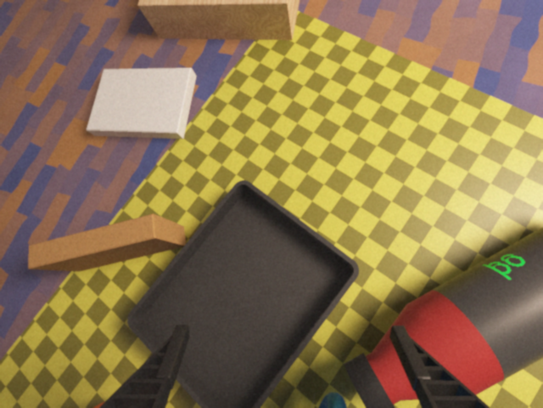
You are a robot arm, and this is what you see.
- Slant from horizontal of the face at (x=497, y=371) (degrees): 36
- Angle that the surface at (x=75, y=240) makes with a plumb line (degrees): 90
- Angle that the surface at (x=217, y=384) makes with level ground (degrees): 0
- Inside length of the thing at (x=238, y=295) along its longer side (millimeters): 124
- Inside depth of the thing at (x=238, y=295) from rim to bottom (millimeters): 16
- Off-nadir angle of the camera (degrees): 18
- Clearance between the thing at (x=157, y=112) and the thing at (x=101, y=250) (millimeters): 77
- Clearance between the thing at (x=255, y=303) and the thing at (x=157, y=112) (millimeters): 73
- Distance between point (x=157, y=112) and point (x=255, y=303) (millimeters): 177
